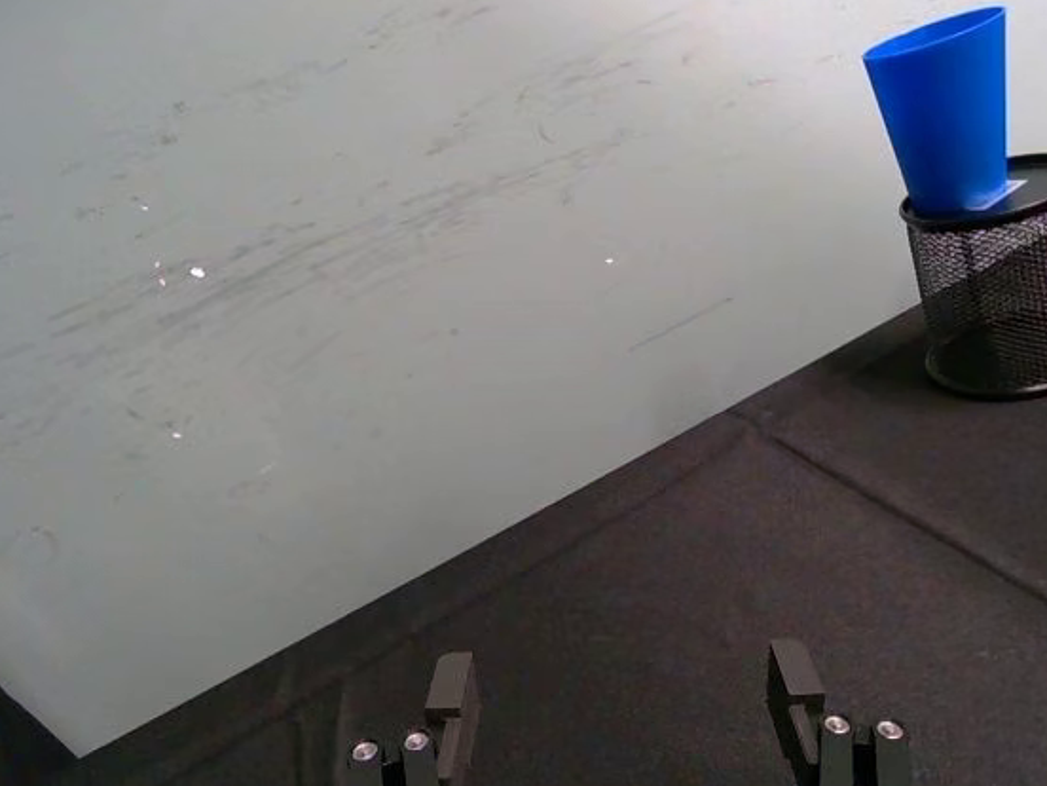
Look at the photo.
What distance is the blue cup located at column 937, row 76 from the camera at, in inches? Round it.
13 inches
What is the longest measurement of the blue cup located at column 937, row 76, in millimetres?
96 millimetres
